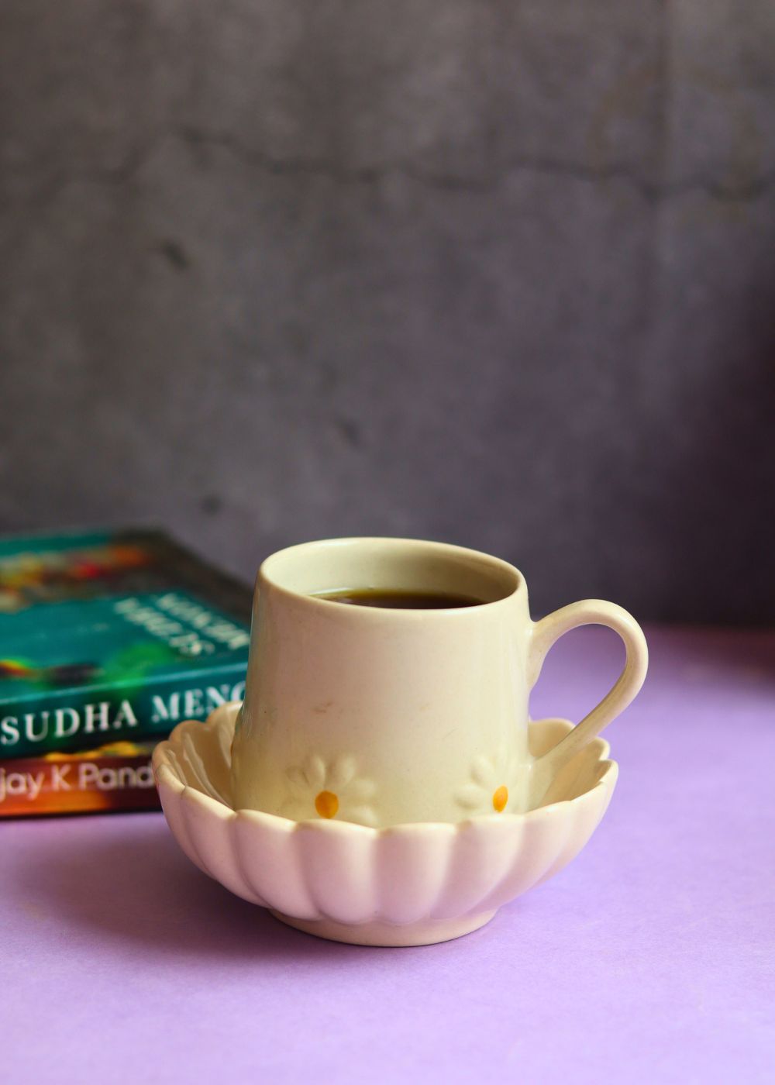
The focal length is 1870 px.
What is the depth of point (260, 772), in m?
0.552
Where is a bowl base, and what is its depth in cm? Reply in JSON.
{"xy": [387, 929], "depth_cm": 54.6}
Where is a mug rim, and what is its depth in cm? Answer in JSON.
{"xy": [400, 545], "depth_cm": 59.3}
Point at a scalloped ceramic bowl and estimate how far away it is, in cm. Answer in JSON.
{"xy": [374, 859], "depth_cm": 51.4}
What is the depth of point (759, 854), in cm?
62.6
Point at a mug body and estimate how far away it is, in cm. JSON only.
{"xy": [384, 688], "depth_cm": 53.0}
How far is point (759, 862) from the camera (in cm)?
62.0
